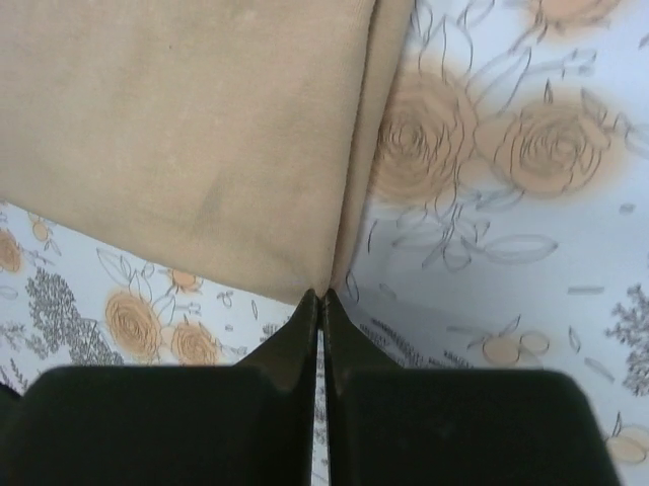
**Question:** The tan cloth at (193, 132) or the point at (121, 426): which one is farther away from the camera?
**Answer:** the tan cloth at (193, 132)

**Question:** What distance is the point at (199, 221) from the camera at?
**Answer:** 15.9 centimetres

